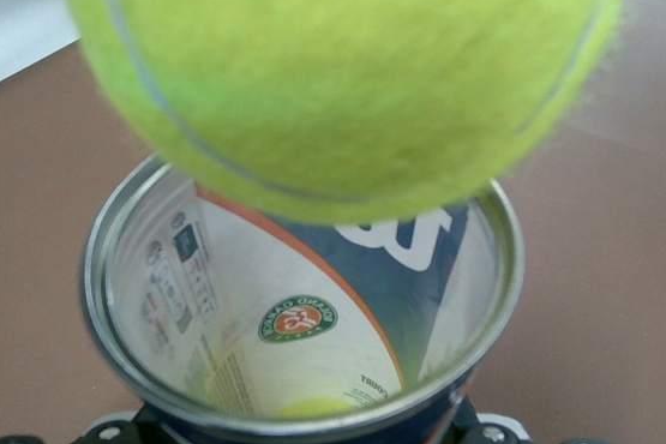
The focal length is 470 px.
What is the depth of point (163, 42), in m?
0.074
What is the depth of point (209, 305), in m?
0.163
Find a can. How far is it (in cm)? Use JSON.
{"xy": [305, 354], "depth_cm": 19.9}
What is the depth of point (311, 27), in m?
0.070
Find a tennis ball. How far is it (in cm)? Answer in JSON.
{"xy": [331, 75], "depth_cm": 7.3}
